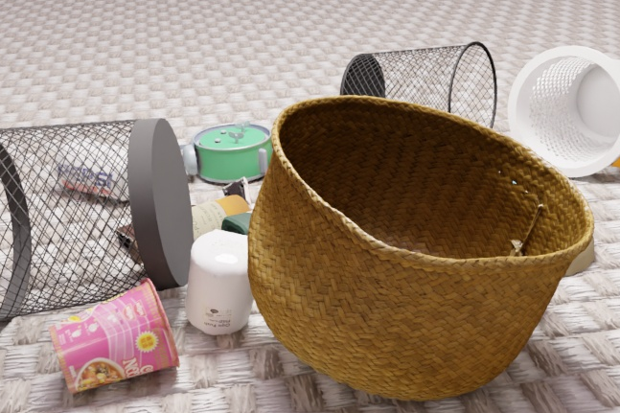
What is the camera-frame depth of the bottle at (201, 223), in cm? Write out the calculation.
Opposite edges: (123, 245), (250, 207)
True size across the view ~ 16.7 cm
Size in pixels = sqrt((250 - 123)**2 + (245 - 207)**2) = 133 px
Focal length ~ 880 px
Distance = focal length * true size / size in pixels = 880 * 16.7 / 133 = 110.5 cm
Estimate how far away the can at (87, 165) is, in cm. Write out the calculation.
Opposite edges: (56, 168), (126, 168)
True size across the view ~ 10.5 cm
Size in pixels = 126 - 56 = 70 px
Distance = focal length * true size / size in pixels = 880 * 10.5 / 70 = 132.0 cm
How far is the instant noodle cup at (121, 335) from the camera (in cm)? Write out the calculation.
Opposite edges: (56, 355), (168, 320)
True size across the view ~ 11.7 cm
Size in pixels = sqrt((168 - 56)**2 + (355 - 320)**2) = 117 px
Distance = focal length * true size / size in pixels = 880 * 11.7 / 117 = 88.0 cm
